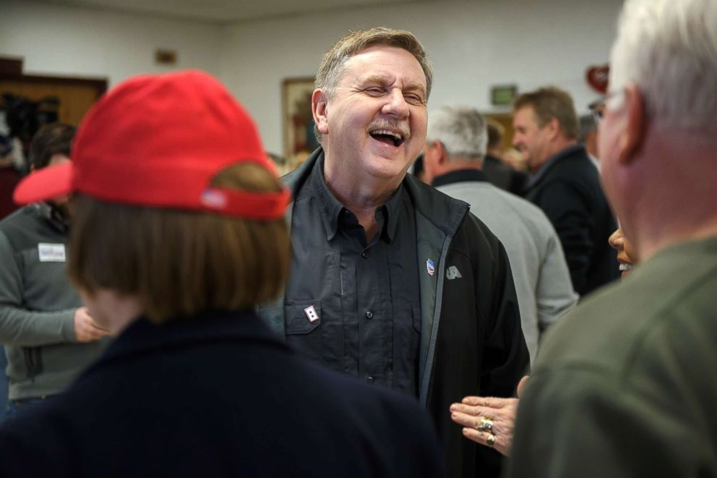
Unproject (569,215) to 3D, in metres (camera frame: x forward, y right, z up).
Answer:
(4.30, 1.18, 0.13)

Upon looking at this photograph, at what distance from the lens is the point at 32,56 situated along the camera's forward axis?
921 centimetres

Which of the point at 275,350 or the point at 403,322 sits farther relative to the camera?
the point at 403,322

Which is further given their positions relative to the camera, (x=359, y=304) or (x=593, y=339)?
(x=359, y=304)

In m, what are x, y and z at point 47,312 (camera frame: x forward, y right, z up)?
(3.04, -1.23, -0.29)

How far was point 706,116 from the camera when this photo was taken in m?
0.86

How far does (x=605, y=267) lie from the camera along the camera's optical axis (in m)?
4.43

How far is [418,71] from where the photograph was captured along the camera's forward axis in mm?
2225

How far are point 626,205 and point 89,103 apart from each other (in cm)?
982

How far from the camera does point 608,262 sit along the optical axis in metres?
4.44

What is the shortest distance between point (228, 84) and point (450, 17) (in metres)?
3.40

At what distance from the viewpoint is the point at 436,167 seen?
11.9ft

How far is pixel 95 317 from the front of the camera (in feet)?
3.50

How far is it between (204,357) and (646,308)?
1.68 ft

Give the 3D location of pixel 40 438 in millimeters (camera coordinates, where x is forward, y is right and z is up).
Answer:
(876, -362, -227)

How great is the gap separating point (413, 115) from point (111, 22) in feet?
28.2

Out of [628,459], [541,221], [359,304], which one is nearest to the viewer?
[628,459]

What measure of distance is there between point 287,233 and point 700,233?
52 centimetres

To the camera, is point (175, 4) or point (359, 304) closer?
point (359, 304)

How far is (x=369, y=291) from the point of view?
2057 millimetres

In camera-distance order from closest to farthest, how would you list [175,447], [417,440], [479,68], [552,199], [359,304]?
[175,447] → [417,440] → [359,304] → [552,199] → [479,68]

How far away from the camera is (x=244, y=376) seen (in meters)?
0.95

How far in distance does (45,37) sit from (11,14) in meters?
0.45
